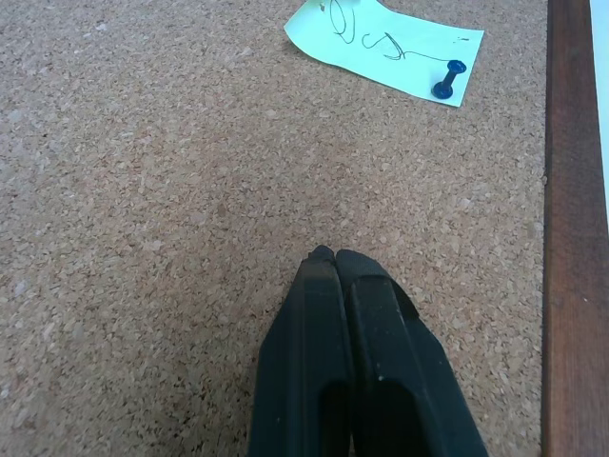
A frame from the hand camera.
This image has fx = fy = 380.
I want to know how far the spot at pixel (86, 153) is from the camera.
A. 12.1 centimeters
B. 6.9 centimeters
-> A
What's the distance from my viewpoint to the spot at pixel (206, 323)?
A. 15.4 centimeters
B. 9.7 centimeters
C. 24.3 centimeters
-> B
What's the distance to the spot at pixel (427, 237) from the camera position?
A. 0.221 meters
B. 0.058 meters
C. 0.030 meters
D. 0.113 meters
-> D
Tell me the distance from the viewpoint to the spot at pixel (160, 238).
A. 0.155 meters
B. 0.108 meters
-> B
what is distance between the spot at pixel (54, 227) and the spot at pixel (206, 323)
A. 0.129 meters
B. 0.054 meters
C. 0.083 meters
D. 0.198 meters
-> B
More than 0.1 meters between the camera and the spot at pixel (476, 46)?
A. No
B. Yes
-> B
